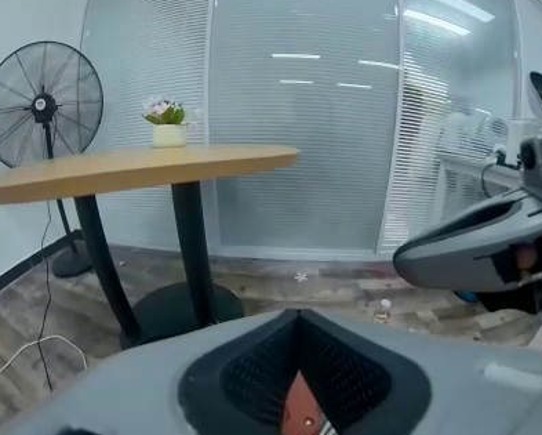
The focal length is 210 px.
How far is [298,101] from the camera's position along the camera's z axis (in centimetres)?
102.1

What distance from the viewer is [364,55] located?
0.879 m

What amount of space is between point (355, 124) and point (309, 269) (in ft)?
2.989

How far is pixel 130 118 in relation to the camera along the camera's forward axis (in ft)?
3.740

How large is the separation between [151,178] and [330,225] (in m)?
1.165

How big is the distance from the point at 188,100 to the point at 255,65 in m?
0.428

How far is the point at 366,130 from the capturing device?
1.035m

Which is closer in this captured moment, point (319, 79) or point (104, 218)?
point (319, 79)

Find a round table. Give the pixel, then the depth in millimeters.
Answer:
(138, 176), 227 millimeters

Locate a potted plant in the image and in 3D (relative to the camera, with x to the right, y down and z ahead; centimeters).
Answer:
[168, 113], at (-35.4, -34.6, 63.5)

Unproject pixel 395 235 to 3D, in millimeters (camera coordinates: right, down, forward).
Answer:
(831, 128, 1251)

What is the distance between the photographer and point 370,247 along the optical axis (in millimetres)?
1305

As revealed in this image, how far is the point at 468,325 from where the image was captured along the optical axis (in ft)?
2.321

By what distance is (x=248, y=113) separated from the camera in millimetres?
1075

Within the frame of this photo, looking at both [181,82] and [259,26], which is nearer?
[259,26]

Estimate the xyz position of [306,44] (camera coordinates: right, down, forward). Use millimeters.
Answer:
(170, -923, 898)

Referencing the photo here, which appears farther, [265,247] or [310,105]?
[265,247]

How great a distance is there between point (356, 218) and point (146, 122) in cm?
144.6

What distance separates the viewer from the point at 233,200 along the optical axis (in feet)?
4.198

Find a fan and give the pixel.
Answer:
(42,105)
